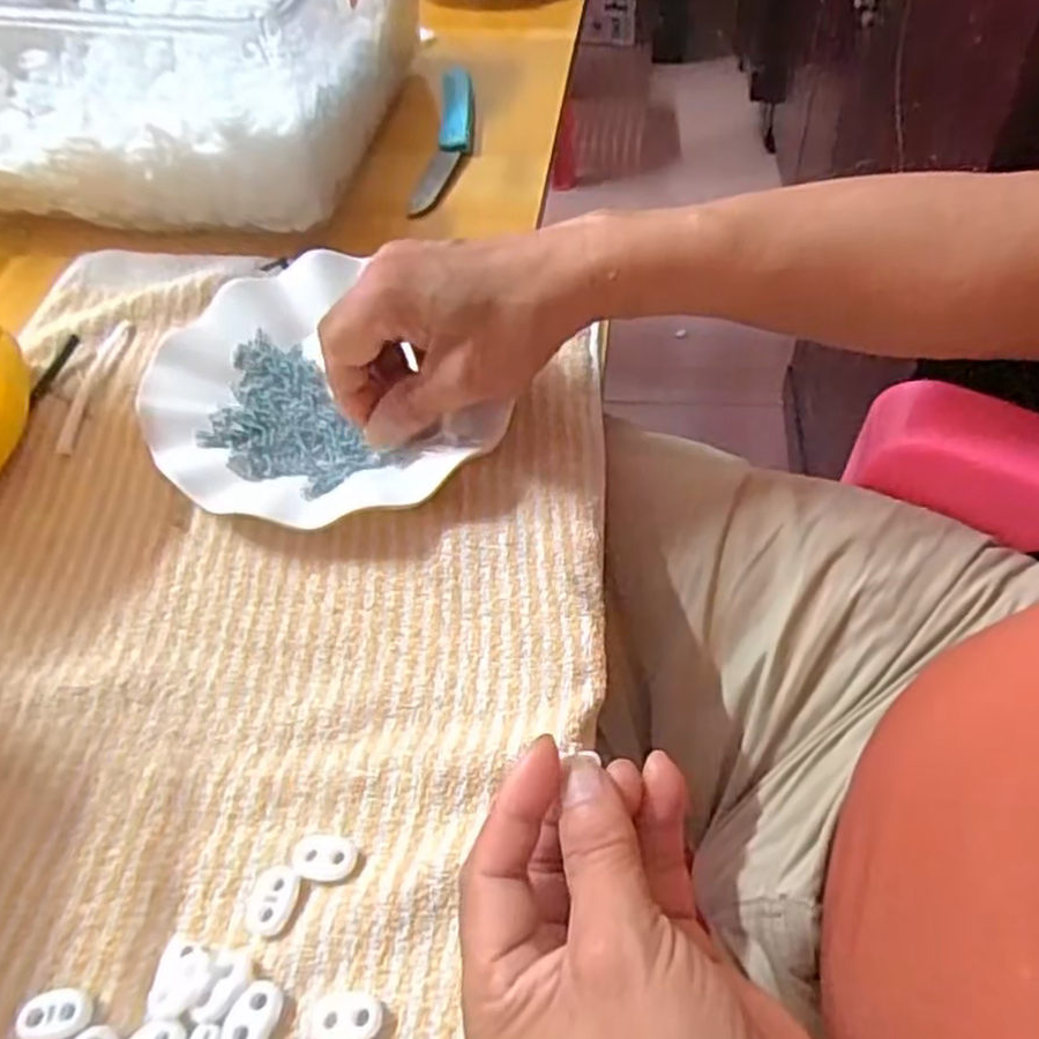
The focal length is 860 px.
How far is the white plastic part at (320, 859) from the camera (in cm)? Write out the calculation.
Edge pixels: (290, 858), (359, 858)
Actual span: about 2.6 cm
Apparent span = 359 - 290 = 69 px
Depth = focal length * actual span / apparent span = 860 * 2.6 / 69 = 32.4 cm
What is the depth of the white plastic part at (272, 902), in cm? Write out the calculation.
Edge pixels: (289, 867), (255, 936)
Actual span: about 2.8 cm
Apparent span = sqrt((289 - 255)^2 + (936 - 867)^2) = 77 px
Depth = focal length * actual span / apparent span = 860 * 2.8 / 77 = 31.3 cm
